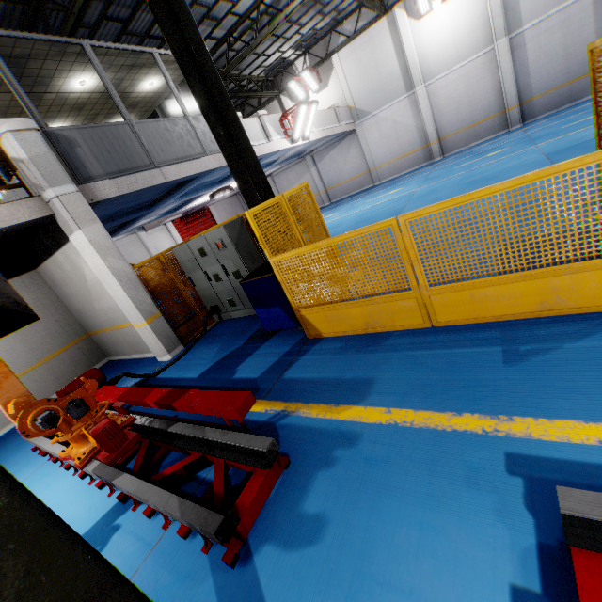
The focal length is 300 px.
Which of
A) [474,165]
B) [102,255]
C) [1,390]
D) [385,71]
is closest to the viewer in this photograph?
[1,390]

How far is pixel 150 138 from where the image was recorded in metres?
7.98

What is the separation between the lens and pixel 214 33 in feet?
42.0

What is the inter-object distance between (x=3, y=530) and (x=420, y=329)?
392 centimetres

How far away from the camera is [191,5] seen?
34.6 feet

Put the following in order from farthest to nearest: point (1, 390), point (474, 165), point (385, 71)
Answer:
1. point (385, 71)
2. point (474, 165)
3. point (1, 390)

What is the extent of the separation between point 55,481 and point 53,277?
5931 millimetres

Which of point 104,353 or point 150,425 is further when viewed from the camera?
point 104,353

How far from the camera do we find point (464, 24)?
591 inches

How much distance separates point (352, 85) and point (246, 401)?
69.9ft

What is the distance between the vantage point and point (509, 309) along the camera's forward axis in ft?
11.0

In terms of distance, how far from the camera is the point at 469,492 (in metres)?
2.05

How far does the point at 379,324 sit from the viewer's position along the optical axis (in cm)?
425

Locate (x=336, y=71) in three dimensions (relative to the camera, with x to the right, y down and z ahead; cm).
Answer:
(216, -1411, 1847)

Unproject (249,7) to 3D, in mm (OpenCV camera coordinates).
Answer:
(-2085, -11917, 12242)

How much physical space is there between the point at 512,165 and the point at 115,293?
1181 cm

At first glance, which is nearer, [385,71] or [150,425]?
[150,425]

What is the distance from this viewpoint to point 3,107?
779 centimetres

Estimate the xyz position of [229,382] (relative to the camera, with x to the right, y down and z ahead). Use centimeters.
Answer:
(-117, 133, 491)

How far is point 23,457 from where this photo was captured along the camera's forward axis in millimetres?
5793

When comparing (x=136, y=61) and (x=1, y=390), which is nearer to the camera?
(x=1, y=390)

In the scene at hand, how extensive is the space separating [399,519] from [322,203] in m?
23.4

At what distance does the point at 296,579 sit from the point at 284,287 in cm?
340
